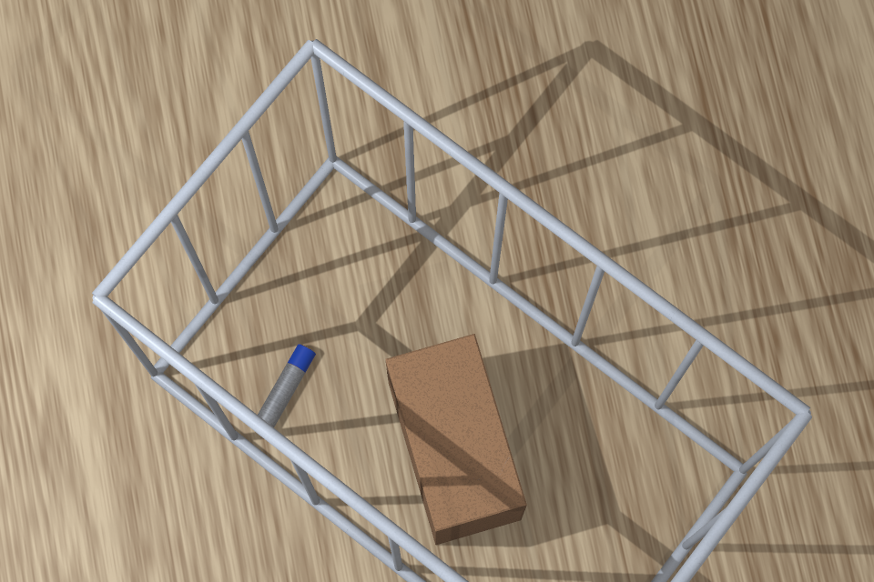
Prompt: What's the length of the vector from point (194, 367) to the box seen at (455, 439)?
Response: 15.5 cm

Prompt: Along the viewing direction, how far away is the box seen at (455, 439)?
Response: 88.1 cm

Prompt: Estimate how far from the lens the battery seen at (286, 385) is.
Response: 94.1 cm

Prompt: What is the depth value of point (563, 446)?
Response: 94.4 cm

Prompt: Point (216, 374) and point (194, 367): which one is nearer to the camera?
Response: point (194, 367)

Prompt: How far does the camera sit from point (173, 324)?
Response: 95.9 cm

